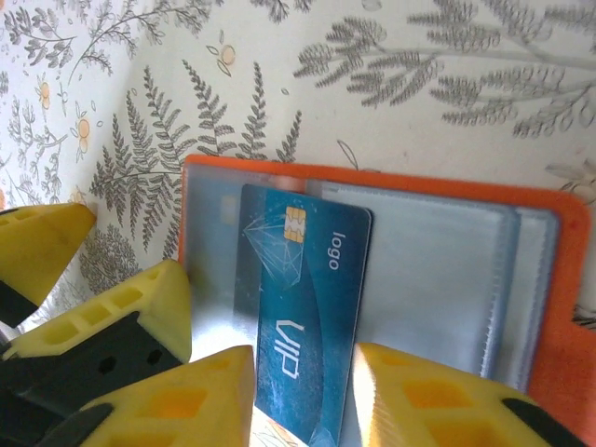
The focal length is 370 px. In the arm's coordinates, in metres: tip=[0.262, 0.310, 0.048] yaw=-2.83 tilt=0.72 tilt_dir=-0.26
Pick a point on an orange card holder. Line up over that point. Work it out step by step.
Orange card holder: at (568, 278)
Spot straight below the gripper: (356, 328)
Error right in the image: about 0.054 m
Error up in the image: about 0.021 m
Image right, in the arm's axes = (cos(yaw), sin(yaw)) = (cos(-2.83), sin(-2.83)) = (-0.952, -0.307)
Image up, in the arm's axes = (-sin(yaw), cos(yaw)) = (0.307, -0.952)
Move = error right * image right + error up * image up = 0.054 * (-0.952, -0.307) + 0.021 * (0.307, -0.952) = (-0.045, -0.037) m
Goal = tip + move = (0.262, 0.310) + (-0.045, -0.037) = (0.217, 0.273) m
Length of the move = sqrt((-0.045)^2 + (-0.037)^2) = 0.058 m
Lined up before the move (within 0.02 m)? 0.058 >= 0.02, so no
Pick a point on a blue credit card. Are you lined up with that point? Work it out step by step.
Blue credit card: at (303, 308)
Spot straight below the gripper: (356, 328)
Error right in the image: about -0.020 m
Error up in the image: about 0.003 m
Image right, in the arm's axes = (cos(yaw), sin(yaw)) = (cos(-2.83), sin(-2.83)) = (-0.952, -0.307)
Image up, in the arm's axes = (-sin(yaw), cos(yaw)) = (0.307, -0.952)
Move = error right * image right + error up * image up = -0.020 * (-0.952, -0.307) + 0.003 * (0.307, -0.952) = (0.020, 0.003) m
Goal = tip + move = (0.262, 0.310) + (0.020, 0.003) = (0.282, 0.313) m
Length of the move = sqrt(0.020^2 + 0.003^2) = 0.02022 m
Lined up (within 0.02 m)? 0.02022 >= 0.02, so no
